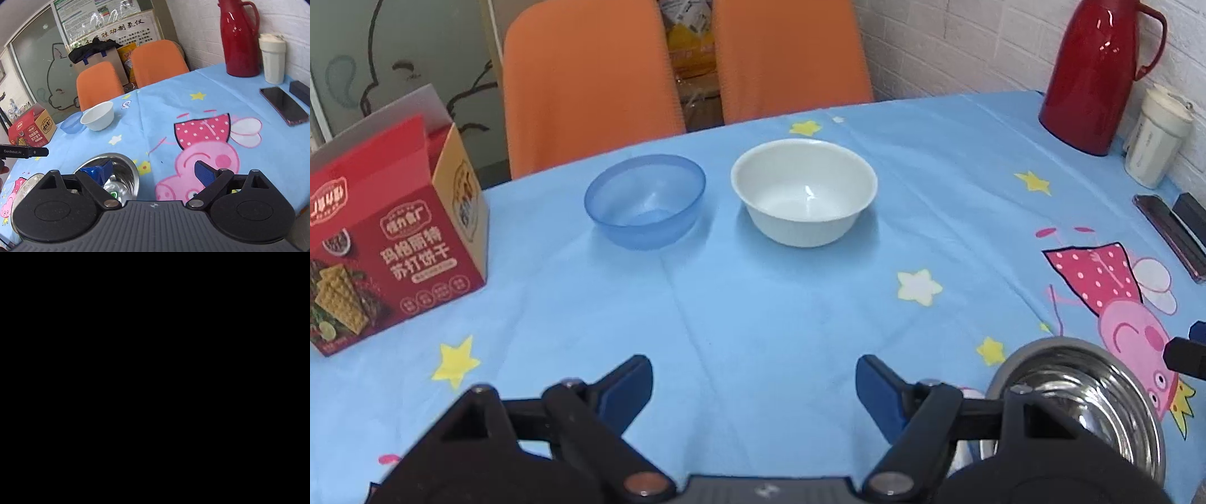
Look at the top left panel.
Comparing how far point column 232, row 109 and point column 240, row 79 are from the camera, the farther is point column 240, row 79.
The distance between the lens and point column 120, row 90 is 36.5 in.
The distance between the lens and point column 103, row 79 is 36.1 in.
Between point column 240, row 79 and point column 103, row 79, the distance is 32.9 in.
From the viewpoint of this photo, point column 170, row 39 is 49.5 in away.
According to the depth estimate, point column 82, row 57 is 41.7 in from the camera.
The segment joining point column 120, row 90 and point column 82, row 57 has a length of 22.4 in.
